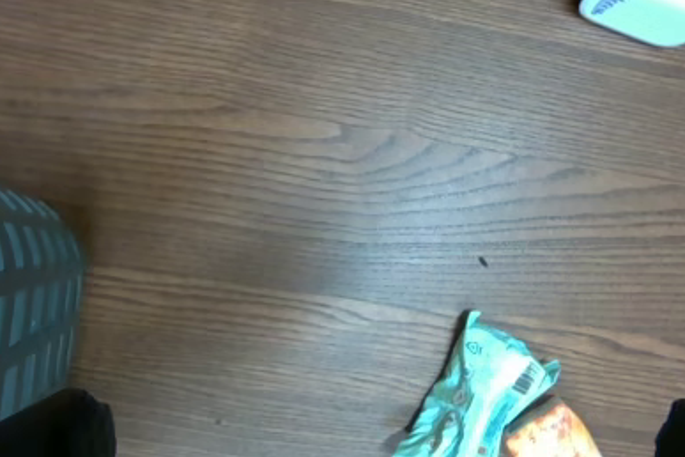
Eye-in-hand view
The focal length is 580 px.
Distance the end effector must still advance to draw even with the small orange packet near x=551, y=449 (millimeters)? That'd be 221 mm.
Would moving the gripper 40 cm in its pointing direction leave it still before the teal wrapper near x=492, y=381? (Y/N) N
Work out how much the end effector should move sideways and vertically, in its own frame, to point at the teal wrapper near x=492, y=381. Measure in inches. The in-plane displacement from the gripper axis to the teal wrapper near x=492, y=381 amounts to 3 in to the right and 8 in down.
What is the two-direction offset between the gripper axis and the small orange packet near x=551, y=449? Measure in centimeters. Move 12 cm to the right and 25 cm down.
